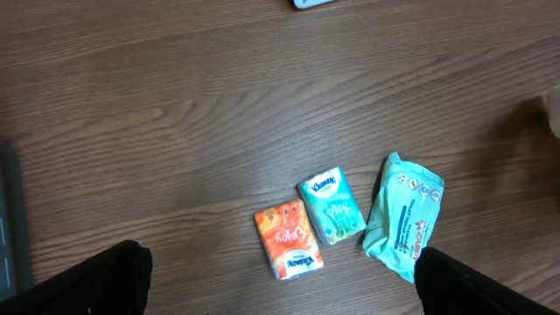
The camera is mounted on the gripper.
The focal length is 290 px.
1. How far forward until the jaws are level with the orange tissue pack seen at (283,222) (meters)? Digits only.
0.163
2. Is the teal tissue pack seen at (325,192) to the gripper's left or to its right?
right
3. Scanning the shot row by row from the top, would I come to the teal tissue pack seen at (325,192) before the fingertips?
Yes
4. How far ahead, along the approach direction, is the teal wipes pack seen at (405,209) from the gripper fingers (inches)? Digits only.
7.3
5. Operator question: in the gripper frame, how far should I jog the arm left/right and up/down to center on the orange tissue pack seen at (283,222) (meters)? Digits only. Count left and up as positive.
[-0.002, -0.116]
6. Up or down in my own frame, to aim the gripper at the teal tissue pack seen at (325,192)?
down
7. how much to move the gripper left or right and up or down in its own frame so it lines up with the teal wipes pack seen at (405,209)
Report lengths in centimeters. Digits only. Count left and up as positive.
[-13.7, -11.7]
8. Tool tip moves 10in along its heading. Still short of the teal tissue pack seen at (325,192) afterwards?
No
